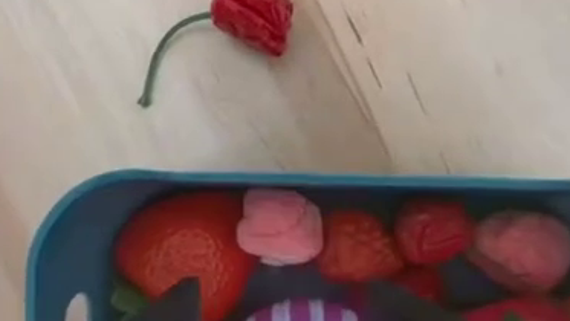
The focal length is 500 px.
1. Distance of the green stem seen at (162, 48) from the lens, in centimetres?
approximately 16.7 cm
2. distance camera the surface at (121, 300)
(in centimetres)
approximately 13.8 cm
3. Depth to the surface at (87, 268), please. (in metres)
approximately 0.128 m
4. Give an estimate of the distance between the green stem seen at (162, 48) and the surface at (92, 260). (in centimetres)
approximately 7.5 cm
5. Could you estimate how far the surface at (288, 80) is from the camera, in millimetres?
approximately 166 mm
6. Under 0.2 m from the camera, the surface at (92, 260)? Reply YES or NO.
YES
